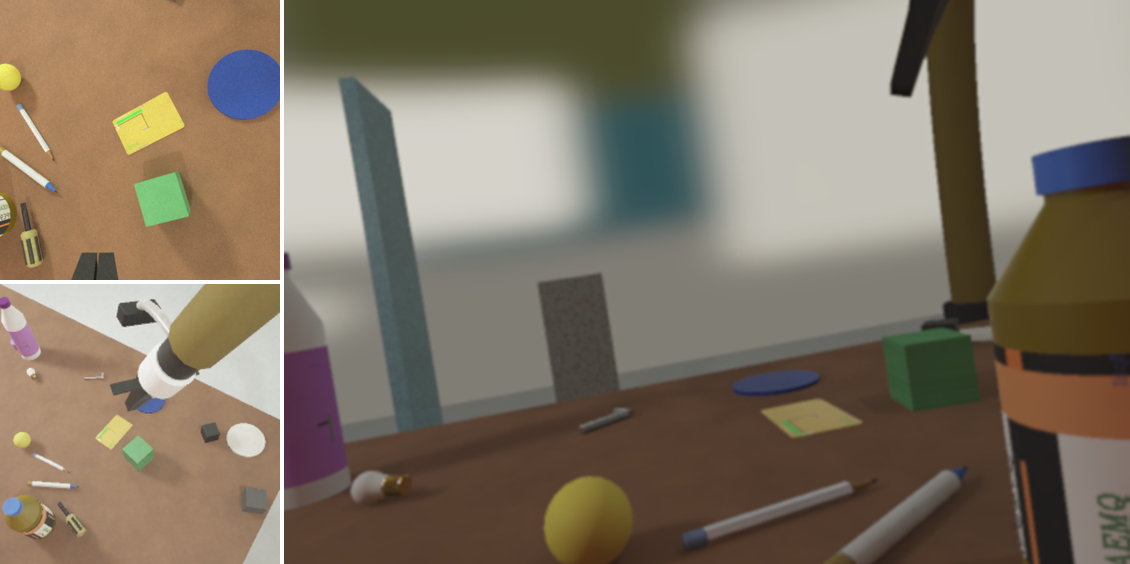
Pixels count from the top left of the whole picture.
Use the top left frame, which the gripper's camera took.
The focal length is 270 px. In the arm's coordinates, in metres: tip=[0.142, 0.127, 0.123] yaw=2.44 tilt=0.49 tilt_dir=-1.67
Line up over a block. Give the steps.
Block: pixel (163, 199)
Spot straight below the gripper: (157, 205)
Error right in the image ≈ 0.006 m
Error up in the image ≈ 0.007 m
Image right, in the arm's axes = (cos(yaw), sin(yaw)) = (cos(2.44), sin(2.44)) = (-0.764, 0.645)
Image up, in the arm's axes = (-sin(yaw), cos(yaw)) = (-0.645, -0.764)
Move = error right · image right + error up · image up = 0.006 · (-0.764, 0.645) + 0.007 · (-0.645, -0.764) = (-0.009, -0.001) m
Goal = tip + move = (0.142, 0.127) + (-0.009, -0.001) = (0.133, 0.126) m
Distance to move = √((-0.009)² + (-0.001)²) = 0.009 m
Already lined up (within 0.02 m)? 0.009 < 0.02, so yes
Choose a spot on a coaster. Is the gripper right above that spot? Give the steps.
Coaster: pixel (245, 84)
Spot straight below the gripper: (157, 205)
Error right in the image ≈ 0.104 m
Error up in the image ≈ 0.145 m
Image right, in the arm's axes = (cos(yaw), sin(yaw)) = (cos(2.44), sin(2.44)) = (-0.764, 0.645)
Image up, in the arm's axes = (-sin(yaw), cos(yaw)) = (-0.645, -0.764)
Move = error right · image right + error up · image up = 0.104 · (-0.764, 0.645) + 0.145 · (-0.645, -0.764) = (-0.173, -0.044) m
Goal = tip + move = (0.142, 0.127) + (-0.173, -0.044) = (-0.031, 0.083) m
Distance to move = √((-0.173)² + (-0.044)²) = 0.179 m
Lined up (within 0.02 m)? 0.179 ≥ 0.02, so no
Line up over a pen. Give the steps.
Pen: pixel (26, 168)
Spot straight below the gripper: (157, 205)
Error right in the image ≈ -0.202 m
Error up in the image ≈ 0.040 m
Image right, in the arm's axes = (cos(yaw), sin(yaw)) = (cos(2.44), sin(2.44)) = (-0.764, 0.645)
Image up, in the arm's axes = (-sin(yaw), cos(yaw)) = (-0.645, -0.764)
Move = error right · image right + error up · image up = -0.202 · (-0.764, 0.645) + 0.040 · (-0.645, -0.764) = (0.129, -0.161) m
Goal = tip + move = (0.142, 0.127) + (0.129, -0.161) = (0.271, -0.034) m
Distance to move = √(0.129² + (-0.161)²) = 0.206 m
Already lined up (within 0.02 m)? 0.206 ≥ 0.02, so no
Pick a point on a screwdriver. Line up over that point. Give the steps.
Screwdriver: pixel (30, 241)
Spot straight below the gripper: (157, 205)
Error right in the image ≈ -0.184 m
Error up in the image ≈ -0.061 m
Image right, in the arm's axes = (cos(yaw), sin(yaw)) = (cos(2.44), sin(2.44)) = (-0.764, 0.645)
Image up, in the arm's axes = (-sin(yaw), cos(yaw)) = (-0.645, -0.764)
Move = error right · image right + error up · image up = -0.184 · (-0.764, 0.645) + (-0.061) · (-0.645, -0.764) = (0.180, -0.072) m
Goal = tip + move = (0.142, 0.127) + (0.180, -0.072) = (0.322, 0.055) m
Distance to move = √(0.180² + (-0.072)²) = 0.194 m
Already lined up (within 0.02 m)? 0.194 ≥ 0.02, so no
